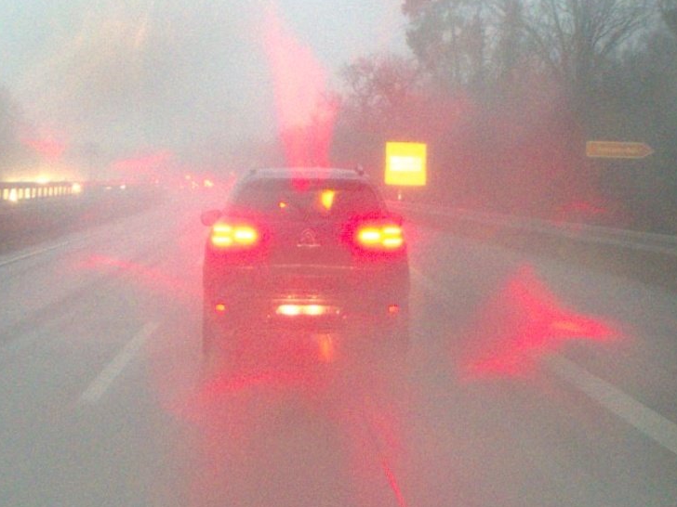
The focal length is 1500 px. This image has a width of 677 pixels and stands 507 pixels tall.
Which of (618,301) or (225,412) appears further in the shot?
(618,301)

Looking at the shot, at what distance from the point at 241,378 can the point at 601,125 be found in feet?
79.5

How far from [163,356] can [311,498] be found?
1.57 meters

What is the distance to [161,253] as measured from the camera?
464 inches

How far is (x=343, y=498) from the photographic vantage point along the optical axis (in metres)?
11.7

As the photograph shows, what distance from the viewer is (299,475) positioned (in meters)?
11.7

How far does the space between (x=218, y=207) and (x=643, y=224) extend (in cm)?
2411

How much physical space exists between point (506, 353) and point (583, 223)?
23.3 m

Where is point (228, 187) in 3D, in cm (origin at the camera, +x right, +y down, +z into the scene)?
(-86, -50, 1176)

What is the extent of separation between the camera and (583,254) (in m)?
34.8

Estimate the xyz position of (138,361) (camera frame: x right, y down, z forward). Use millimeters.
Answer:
(-1569, 806, 11784)

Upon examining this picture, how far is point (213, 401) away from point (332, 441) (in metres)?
0.97

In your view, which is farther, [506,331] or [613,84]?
[613,84]

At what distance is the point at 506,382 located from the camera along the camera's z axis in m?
12.0

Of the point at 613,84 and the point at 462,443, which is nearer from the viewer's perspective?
the point at 462,443

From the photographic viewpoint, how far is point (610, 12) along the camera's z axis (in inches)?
1356

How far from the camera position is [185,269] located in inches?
468

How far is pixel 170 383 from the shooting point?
11778 millimetres

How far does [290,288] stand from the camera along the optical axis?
1179cm

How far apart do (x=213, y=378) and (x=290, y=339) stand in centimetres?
67

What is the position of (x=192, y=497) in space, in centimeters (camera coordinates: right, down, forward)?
(-70, 111, 723)
